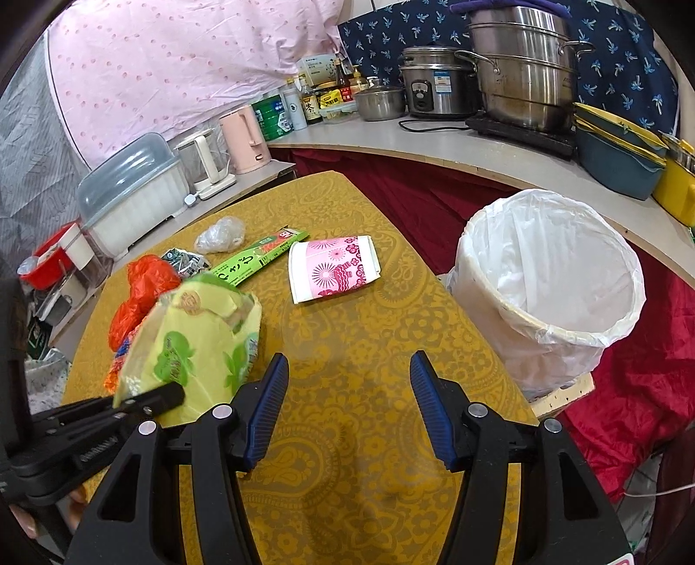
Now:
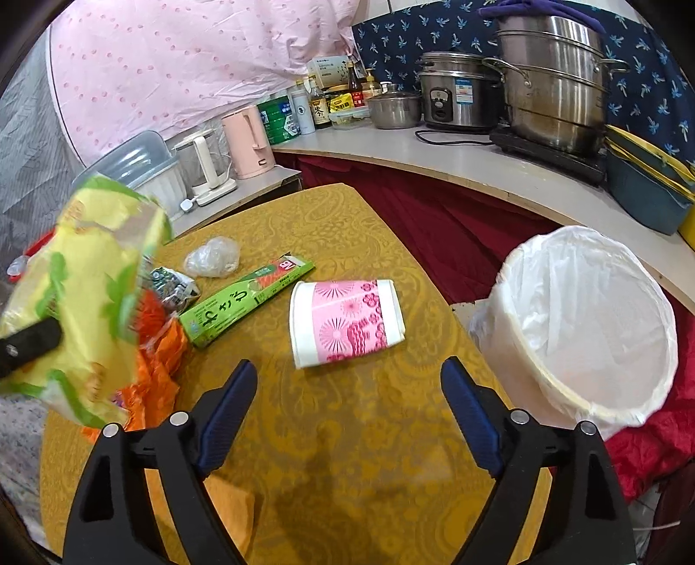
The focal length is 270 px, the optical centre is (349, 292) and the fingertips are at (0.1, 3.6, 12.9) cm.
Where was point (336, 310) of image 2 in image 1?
[325, 257]
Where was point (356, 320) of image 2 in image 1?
[340, 263]
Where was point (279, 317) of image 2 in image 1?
[280, 274]
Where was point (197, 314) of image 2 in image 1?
[210, 276]
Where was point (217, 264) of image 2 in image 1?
[226, 238]
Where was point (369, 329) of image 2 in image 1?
[351, 269]
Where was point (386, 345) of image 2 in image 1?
[365, 282]
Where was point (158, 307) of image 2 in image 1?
[175, 277]
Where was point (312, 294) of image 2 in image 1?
[306, 248]
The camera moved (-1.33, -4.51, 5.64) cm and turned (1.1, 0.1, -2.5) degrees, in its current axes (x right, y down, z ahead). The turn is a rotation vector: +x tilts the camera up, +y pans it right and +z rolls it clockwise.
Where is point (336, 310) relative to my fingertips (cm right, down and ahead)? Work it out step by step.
Same point in image 1: (325, 257)
Lens distortion: small
With the camera's turn undone = (325, 257) rotated by (-1.1, -0.1, 2.5) degrees = (326, 261)
Disparity in y = 261 - 310 = -49 px
Pixels from centre = 261 - 292 = -31 px
Depth = (focal length · move down - pixels from centre · move ahead) / disparity = (270 · (-4.51) - (-31) · 5.64) / (-49) = (-1217.7 - (-174.84)) / (-49) = -1042.86 / (-49) = 21.3 cm
Right of the camera = (x - centre x) · depth / focal length = (336 - 349) · 21.3 / 270 = -1.0 cm
Down from the camera = (y - centre y) · depth / focal length = (310 - 292) · 21.3 / 270 = 1.4 cm
Offset = (right, down, depth) - fingertips = (-1.0, 1.4, 21.3) - (0.1, 3.6, 12.9) = (-1.1, -2.2, 8.4) cm
If I closed now, would that point be between the fingertips? no
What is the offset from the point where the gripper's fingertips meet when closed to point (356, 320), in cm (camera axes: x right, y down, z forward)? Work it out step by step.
Same point in image 1: (340, 263)
Lens distortion: small
With the camera's turn undone = (340, 263) rotated by (-1.1, -0.1, 2.5) degrees = (341, 268)
Disparity in y = 268 - 320 = -52 px
Pixels from centre = 268 - 292 = -24 px
Depth = (focal length · move down - pixels from centre · move ahead) / disparity = (270 · (-4.51) - (-24) · 5.64) / (-52) = (-1217.7 - (-135.36)) / (-52) = -1082.34 / (-52) = 20.8 cm
Right of the camera = (x - centre x) · depth / focal length = (356 - 349) · 20.8 / 270 = 0.5 cm
Down from the camera = (y - centre y) · depth / focal length = (320 - 292) · 20.8 / 270 = 2.2 cm
Offset = (right, down, depth) - fingertips = (0.5, 2.2, 20.8) - (0.1, 3.6, 12.9) = (0.4, -1.4, 7.9) cm
If I closed now, would that point be between the fingertips? no
